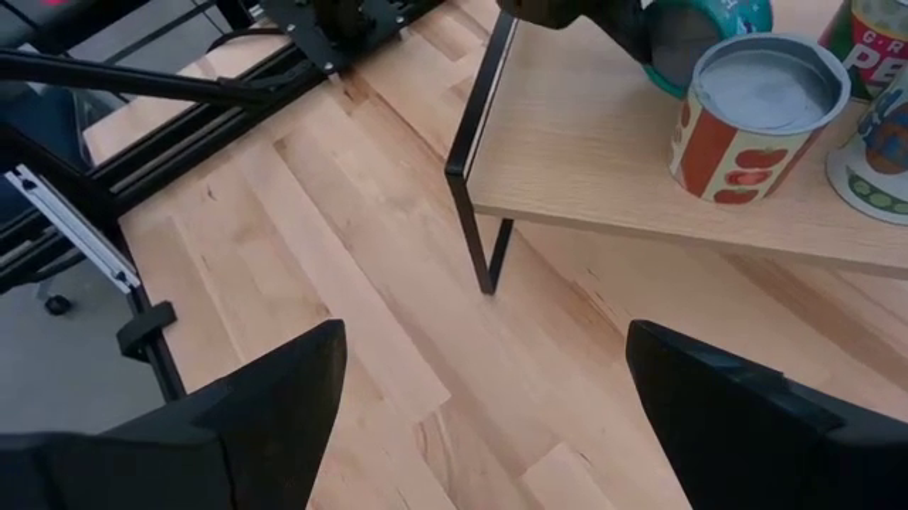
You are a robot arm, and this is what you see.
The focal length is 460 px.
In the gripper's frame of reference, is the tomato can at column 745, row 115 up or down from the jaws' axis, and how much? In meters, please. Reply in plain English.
The up/down offset of the tomato can at column 745, row 115 from the tool axis, in the end effector's frame, is 0.043 m up.
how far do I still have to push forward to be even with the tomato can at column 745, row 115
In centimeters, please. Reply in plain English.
The approach depth from the fingertips to the tomato can at column 745, row 115 is about 12.9 cm.
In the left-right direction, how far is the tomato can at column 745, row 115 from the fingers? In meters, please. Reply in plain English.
The sideways correction needed to align the end effector with the tomato can at column 745, row 115 is 0.128 m to the right.
